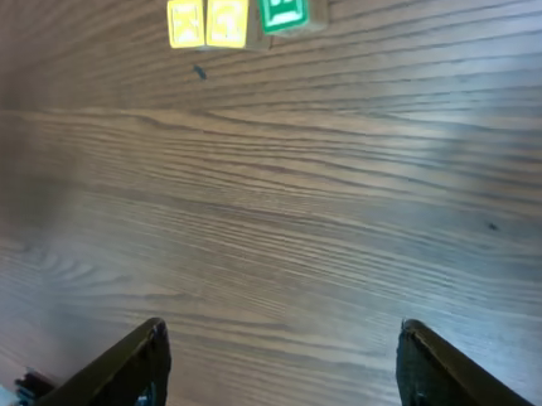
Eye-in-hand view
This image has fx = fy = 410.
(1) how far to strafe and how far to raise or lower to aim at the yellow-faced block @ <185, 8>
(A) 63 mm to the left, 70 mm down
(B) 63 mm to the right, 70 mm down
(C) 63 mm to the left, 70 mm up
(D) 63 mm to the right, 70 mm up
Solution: (C) 63 mm to the left, 70 mm up
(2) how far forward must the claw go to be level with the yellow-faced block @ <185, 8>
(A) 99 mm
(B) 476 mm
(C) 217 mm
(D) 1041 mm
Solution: (C) 217 mm
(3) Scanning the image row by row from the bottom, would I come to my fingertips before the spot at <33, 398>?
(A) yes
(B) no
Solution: (B) no
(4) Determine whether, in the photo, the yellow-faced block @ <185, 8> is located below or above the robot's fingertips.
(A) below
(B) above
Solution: (B) above
